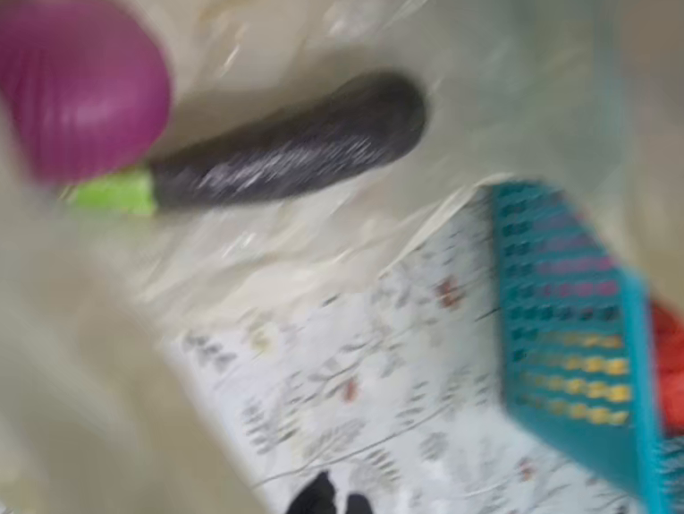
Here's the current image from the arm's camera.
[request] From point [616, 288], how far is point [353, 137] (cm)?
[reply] The distance is about 13.5 centimeters.
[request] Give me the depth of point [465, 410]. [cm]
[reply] I'd say 33.9 centimeters.
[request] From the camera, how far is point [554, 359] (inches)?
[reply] Roughly 12.2 inches from the viewpoint.
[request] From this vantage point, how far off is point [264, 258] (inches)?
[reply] I'd estimate 10.0 inches.
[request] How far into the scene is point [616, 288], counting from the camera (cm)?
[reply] 27.0 centimeters or so.
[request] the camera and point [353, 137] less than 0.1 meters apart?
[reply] No.
